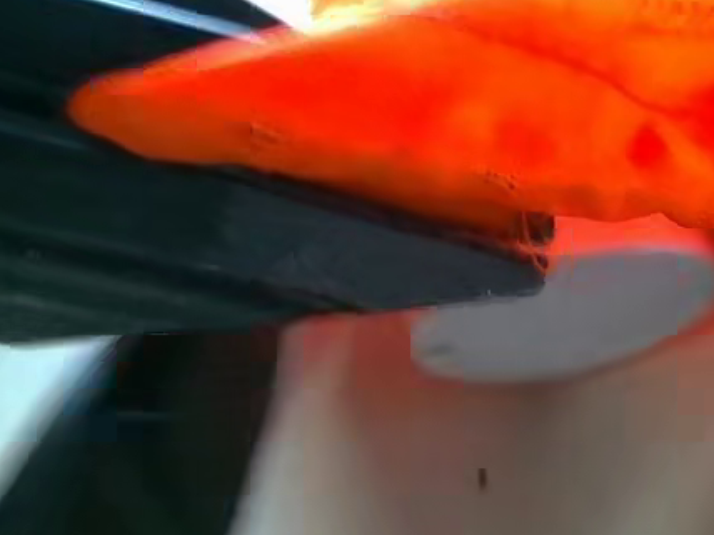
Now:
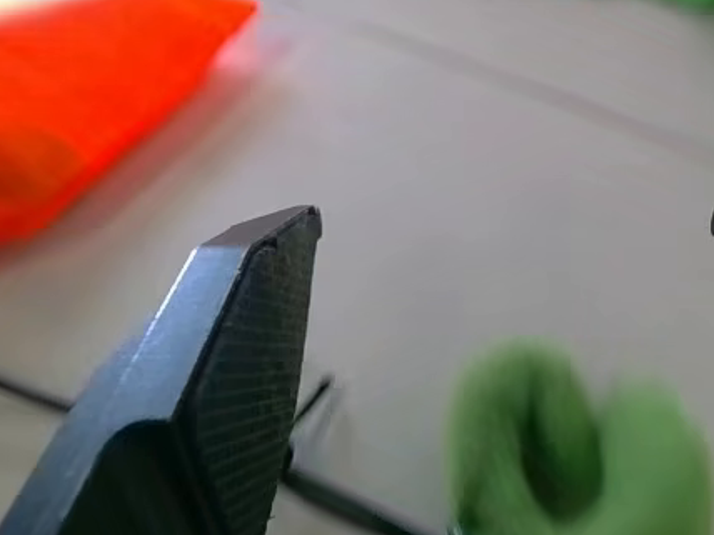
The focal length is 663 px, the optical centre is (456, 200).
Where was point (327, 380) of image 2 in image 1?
out of view
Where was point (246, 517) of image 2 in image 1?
on the gripper
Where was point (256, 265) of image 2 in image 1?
on the gripper
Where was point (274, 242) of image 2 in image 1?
on the gripper
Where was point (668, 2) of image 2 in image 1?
out of view
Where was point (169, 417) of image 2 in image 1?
on the gripper
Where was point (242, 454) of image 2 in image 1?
on the gripper
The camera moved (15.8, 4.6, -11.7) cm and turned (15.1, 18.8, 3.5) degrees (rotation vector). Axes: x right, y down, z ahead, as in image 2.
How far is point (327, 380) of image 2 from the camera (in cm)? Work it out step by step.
Match in image 1: out of view, so can't triangulate
Depth: about 16.8 cm
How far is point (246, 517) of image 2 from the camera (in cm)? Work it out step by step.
Match in image 1: it moves with the camera, so can't triangulate
Depth: about 6.8 cm
